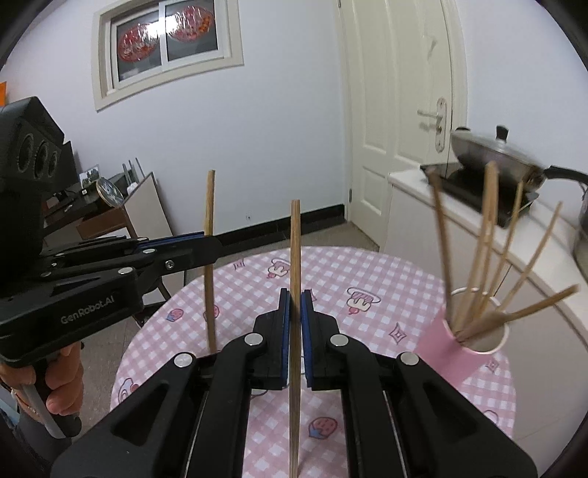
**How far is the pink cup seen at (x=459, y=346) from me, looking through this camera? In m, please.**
0.133 m

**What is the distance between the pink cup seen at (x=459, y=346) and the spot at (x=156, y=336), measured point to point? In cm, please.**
38.5 cm

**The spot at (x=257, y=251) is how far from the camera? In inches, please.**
64.3 in

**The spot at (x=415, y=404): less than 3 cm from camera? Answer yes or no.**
no

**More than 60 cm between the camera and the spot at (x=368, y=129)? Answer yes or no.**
yes

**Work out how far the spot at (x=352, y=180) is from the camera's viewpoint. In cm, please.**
164.9 cm

